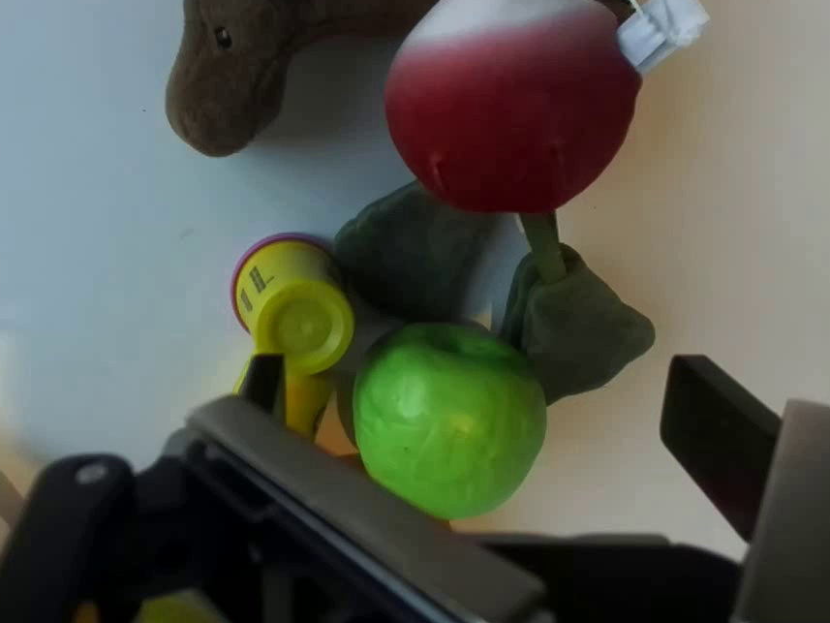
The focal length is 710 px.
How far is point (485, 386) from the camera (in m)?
0.256
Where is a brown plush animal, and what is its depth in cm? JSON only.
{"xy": [230, 72], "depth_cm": 24.0}
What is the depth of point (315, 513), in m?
0.088
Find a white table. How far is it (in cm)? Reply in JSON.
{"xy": [786, 170], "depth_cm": 34.1}
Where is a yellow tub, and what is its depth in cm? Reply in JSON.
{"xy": [283, 286], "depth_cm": 25.8}
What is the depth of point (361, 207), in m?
0.310
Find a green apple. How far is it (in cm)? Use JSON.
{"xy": [448, 420], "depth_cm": 25.1}
